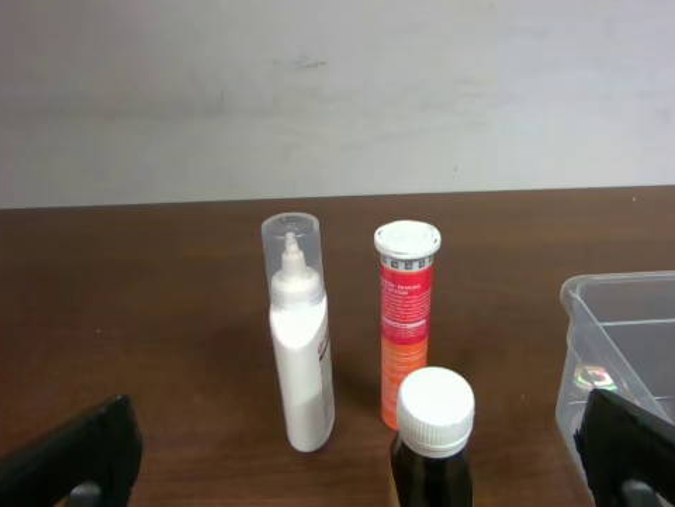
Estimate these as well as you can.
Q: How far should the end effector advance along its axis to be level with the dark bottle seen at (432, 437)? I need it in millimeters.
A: About 51 mm along the axis.
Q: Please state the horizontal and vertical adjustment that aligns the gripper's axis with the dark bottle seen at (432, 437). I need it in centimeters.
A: Move the gripper 2.6 cm to the right and 6.3 cm down.
